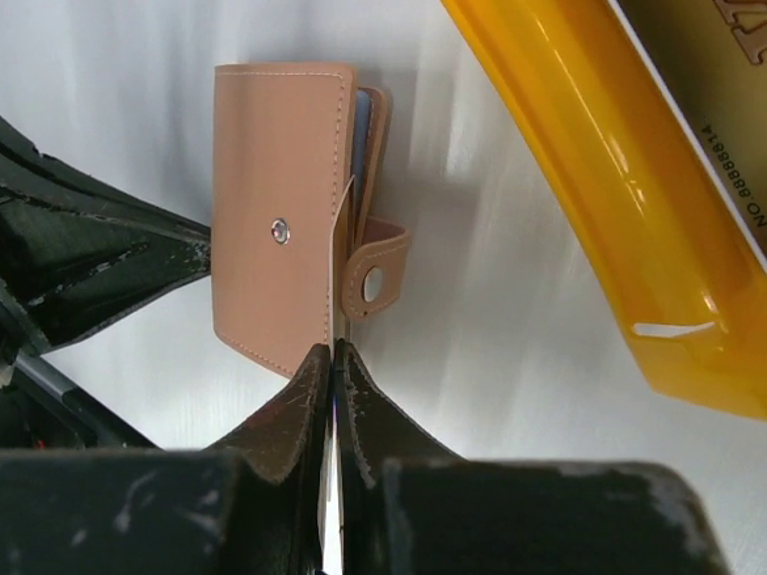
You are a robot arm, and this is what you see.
Input: Which horizontal direction in the frame should the gripper slide to get away from the gold VIP card?
Output: left
Input: Estimate from the photo: is the yellow tray at (x=678, y=267) more than 200 millimetres from the gripper's fingertips in a straight line? Reply YES or NO.
Output: NO
Input: I need the image direction: is the yellow tray at (x=678, y=267) up or down from the gold VIP card in this shot?
Output: down
